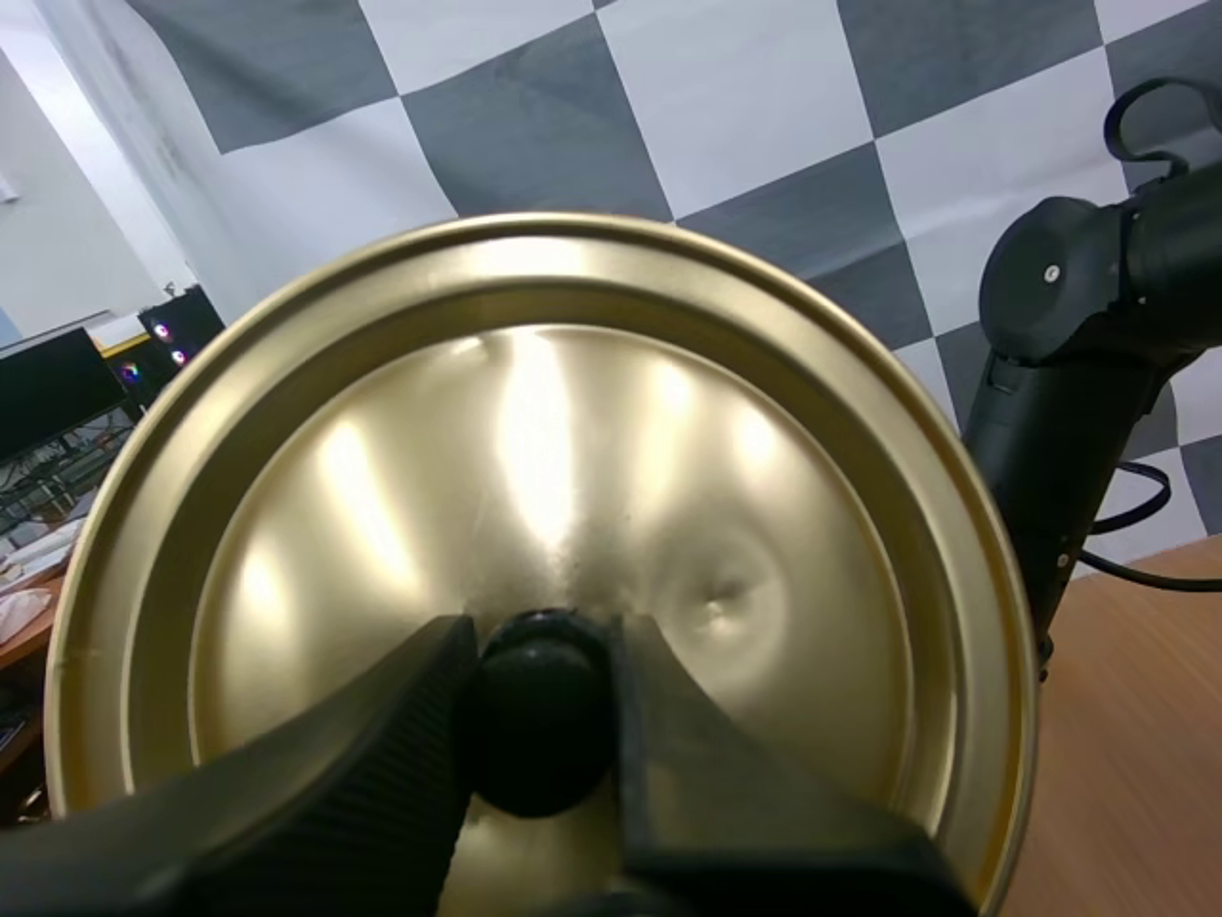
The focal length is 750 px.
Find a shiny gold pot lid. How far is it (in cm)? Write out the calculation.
Location: (493, 419)
Opposite edges: (104, 491), (1018, 585)
Span in the image = √((1018 − 104)² + (585 − 491)²) = 919 px
True span ≈ 17.5 cm
Depth = focal length × true span / span in the image = 750 × 17.5 / 919 = 14.3 cm
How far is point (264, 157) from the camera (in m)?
0.57
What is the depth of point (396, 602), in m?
0.14
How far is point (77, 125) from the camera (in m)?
3.64
